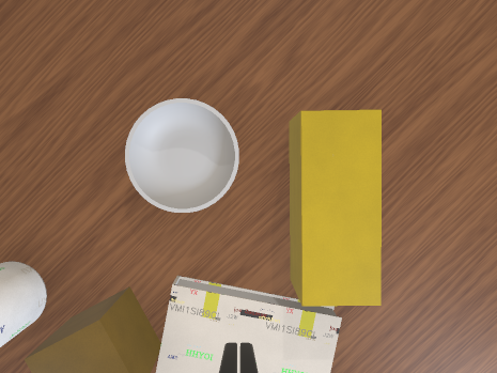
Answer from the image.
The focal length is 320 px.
Q1. gripper to the bowl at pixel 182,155: go left or go right?
A1. Left

Q2. gripper to the cube at pixel 96,360: go left or go right?
A2. Left

Q3. gripper to the block at pixel 336,207: go left or go right?
A3. Right

